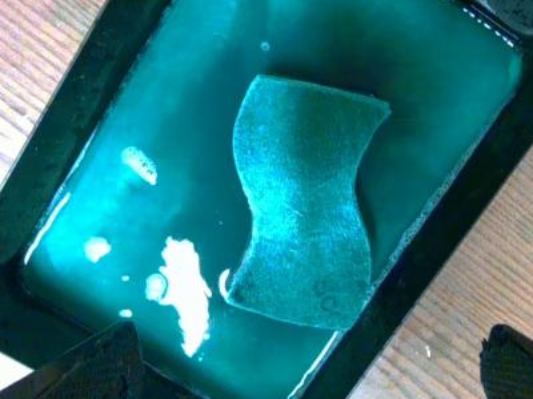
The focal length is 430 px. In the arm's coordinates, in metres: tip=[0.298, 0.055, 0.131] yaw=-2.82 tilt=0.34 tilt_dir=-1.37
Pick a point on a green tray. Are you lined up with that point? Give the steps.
Green tray: pixel (524, 35)
Going straight down, the gripper lands at: (300, 235)
Gap right in the image ≈ 0.112 m
Gap up in the image ≈ 0.100 m
Image right, in the arm's axes = (cos(yaw), sin(yaw)) = (cos(-2.82), sin(-2.82)) = (-0.949, -0.316)
Image up, in the arm's axes = (-sin(yaw), cos(yaw)) = (0.316, -0.949)
Move = gap right × image right + gap up × image up = 0.112 × (-0.949, -0.316) + 0.100 × (0.316, -0.949) = (-0.075, -0.130) m
New position = tip + move = (0.298, 0.055) + (-0.075, -0.130) = (0.223, -0.075) m
Distance to move = √((-0.075)² + (-0.130)²) = 0.150 m
Lined up (within 0.02 m)? 0.150 ≥ 0.02, so no
